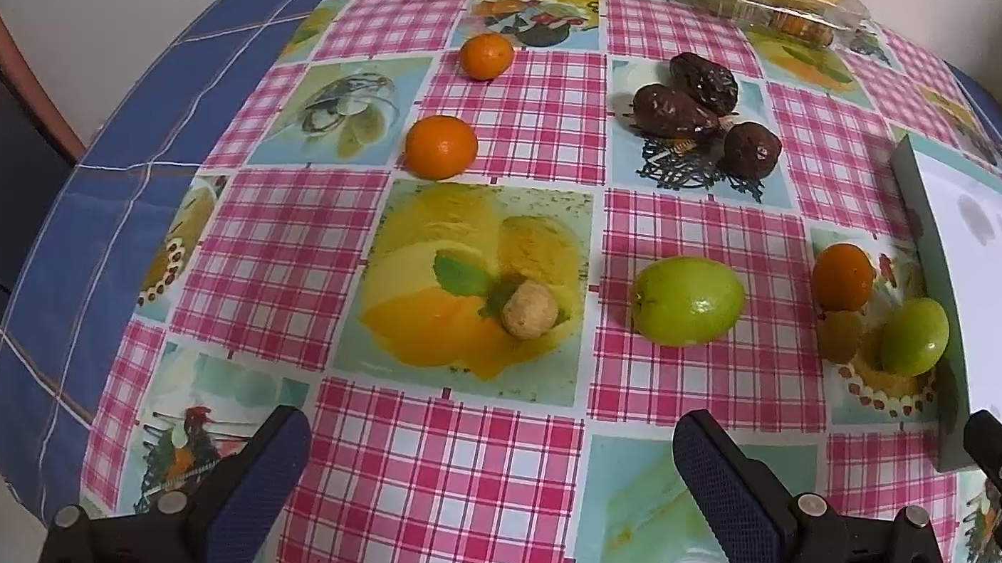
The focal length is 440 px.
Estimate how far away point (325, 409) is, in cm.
18.7
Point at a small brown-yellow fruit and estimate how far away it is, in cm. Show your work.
Location: (530, 312)
Edge pixels: (513, 335), (549, 288)
Size in pixels = √((549 − 513)² + (335 − 288)²) = 59 px
Physical size ≈ 2.6 cm
Depth = focal length × physical size / size in pixels = 440 × 2.6 / 59 = 19.4 cm
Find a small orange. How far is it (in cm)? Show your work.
Location: (439, 144)
Edge pixels: (404, 147), (477, 147)
Size in pixels = 477 − 404 = 73 px
Physical size ≈ 3.9 cm
Depth = focal length × physical size / size in pixels = 440 × 3.9 / 73 = 23.5 cm
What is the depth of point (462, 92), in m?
0.276
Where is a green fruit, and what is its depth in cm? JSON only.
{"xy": [684, 298], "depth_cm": 16.1}
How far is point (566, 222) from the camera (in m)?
0.221
